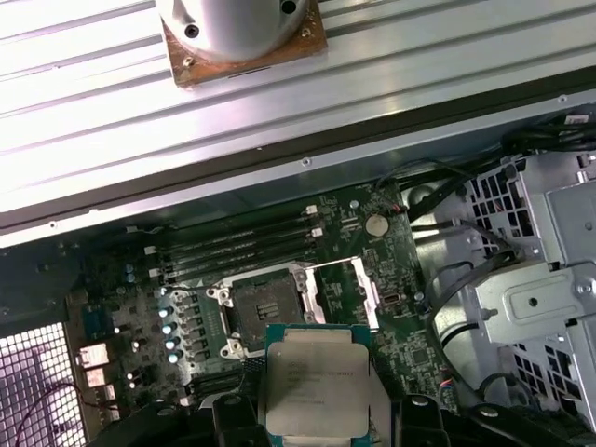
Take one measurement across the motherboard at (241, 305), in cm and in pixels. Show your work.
Real size ≈ 30.7 cm
Endpoints: (83, 321), (423, 287)
Apparent size = √((423 - 83)² + (321 - 287)²) = 342 px
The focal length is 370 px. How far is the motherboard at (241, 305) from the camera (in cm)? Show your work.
Distance from the camera = focal length · real size / apparent size = 370 · 30.7 / 342 = 33.2 cm
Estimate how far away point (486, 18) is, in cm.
37.2
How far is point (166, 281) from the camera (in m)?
0.334
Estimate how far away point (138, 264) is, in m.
0.340
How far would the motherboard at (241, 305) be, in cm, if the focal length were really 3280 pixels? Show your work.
Distance from the camera = focal length · real size / apparent size = 3280 · 30.7 / 342 = 294.4 cm
